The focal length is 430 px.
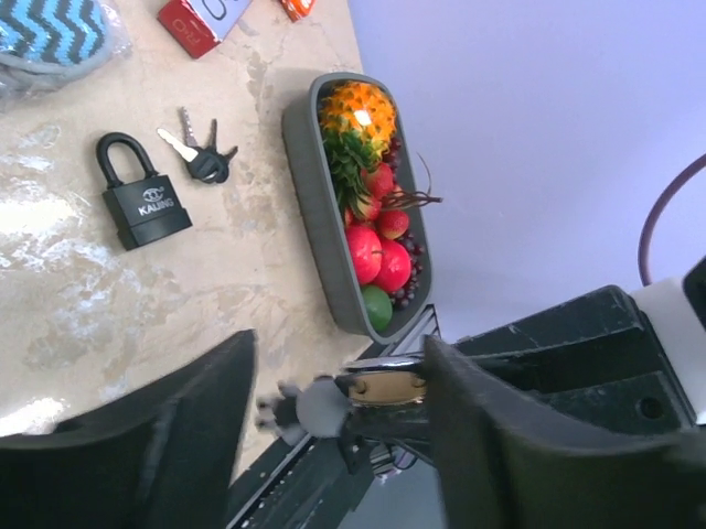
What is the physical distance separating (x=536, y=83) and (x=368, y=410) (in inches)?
25.98

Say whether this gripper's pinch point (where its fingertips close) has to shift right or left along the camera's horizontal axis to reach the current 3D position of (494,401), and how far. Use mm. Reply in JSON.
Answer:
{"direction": "right", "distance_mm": 35}

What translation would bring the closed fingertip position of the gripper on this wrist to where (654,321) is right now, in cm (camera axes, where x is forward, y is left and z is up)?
(2.5, -12.8, 0.3)

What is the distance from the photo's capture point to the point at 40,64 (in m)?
0.255

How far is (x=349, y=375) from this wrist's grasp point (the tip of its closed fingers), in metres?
0.035

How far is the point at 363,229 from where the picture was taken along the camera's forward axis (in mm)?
546

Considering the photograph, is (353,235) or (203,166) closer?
(203,166)

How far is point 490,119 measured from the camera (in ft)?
2.328

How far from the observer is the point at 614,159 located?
64.5 centimetres

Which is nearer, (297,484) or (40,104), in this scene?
(40,104)

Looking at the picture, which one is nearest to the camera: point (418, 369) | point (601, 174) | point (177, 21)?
point (418, 369)

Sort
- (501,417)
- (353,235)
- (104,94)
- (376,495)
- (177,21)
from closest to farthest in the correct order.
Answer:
(501,417)
(104,94)
(177,21)
(353,235)
(376,495)

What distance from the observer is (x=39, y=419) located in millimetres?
277

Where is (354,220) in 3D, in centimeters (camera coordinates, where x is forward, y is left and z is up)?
(56.2, 0.7, 6.1)

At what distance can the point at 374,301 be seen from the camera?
22.05 inches

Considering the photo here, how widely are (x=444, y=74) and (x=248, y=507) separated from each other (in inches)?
27.02

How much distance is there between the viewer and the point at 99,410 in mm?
80

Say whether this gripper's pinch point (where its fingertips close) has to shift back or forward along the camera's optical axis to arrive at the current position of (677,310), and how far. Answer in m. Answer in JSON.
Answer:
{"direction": "forward", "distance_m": 0.021}

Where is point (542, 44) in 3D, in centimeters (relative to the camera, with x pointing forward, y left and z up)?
(64.5, -27.6, 33.9)

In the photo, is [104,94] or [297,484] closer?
[104,94]

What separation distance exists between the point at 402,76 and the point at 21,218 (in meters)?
0.637

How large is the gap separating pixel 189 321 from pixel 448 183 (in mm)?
537

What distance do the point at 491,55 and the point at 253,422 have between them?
2.096 feet

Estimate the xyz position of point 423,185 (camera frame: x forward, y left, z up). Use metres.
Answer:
(0.795, -0.116, 0.152)

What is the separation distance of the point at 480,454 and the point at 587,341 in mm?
127

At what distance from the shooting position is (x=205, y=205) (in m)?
0.413

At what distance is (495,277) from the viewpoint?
2.575 feet
